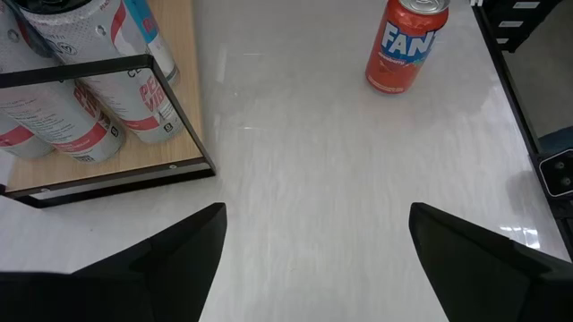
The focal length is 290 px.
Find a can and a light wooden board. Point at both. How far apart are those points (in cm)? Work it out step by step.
Can: at (414, 18), depth ~ 28.8 cm
Light wooden board: at (55, 169), depth ~ 28.9 cm
Offset across the image ~ 39.3 cm
Depth offset = 28.9 - 28.8 = 0.1 cm
Distance = sqrt(offset across the image**2 + depth offset**2) = sqrt(39.3**2 + 0.1**2) = 39.3 cm
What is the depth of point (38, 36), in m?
0.198
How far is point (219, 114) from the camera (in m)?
0.374
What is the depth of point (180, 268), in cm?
7.2
